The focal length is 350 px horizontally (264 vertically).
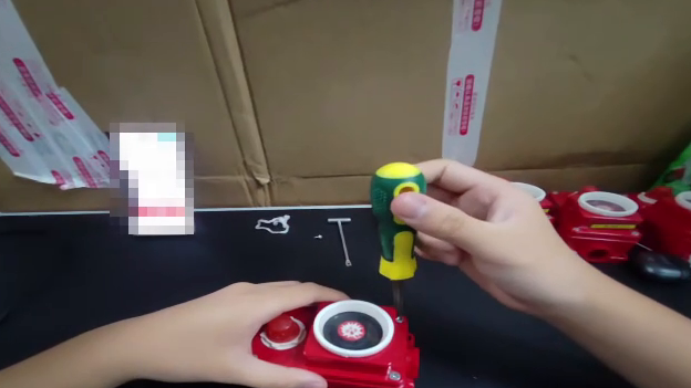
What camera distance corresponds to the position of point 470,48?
39.7cm

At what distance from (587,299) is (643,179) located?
470 millimetres

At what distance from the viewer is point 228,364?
18.9cm

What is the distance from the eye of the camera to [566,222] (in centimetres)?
38.9

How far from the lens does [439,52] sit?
39.7cm

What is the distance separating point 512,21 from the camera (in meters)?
0.383

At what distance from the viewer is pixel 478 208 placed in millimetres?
210

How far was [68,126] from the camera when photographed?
420mm

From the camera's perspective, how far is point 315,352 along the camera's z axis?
199mm

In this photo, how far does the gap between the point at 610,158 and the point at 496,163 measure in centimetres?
15.9

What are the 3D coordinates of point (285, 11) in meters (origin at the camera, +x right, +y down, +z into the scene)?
(-0.057, -0.218, 0.369)

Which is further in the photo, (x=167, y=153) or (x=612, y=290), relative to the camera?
(x=167, y=153)

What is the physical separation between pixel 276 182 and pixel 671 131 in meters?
0.518

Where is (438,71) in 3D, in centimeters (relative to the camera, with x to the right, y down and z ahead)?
(9.7, -16.5, 40.9)

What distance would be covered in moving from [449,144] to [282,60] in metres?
0.227

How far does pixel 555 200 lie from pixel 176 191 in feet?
1.515

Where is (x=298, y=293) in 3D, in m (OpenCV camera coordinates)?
(-0.033, 0.092, 0.228)

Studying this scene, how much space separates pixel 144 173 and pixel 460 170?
38.5 centimetres

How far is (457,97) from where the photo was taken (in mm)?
426
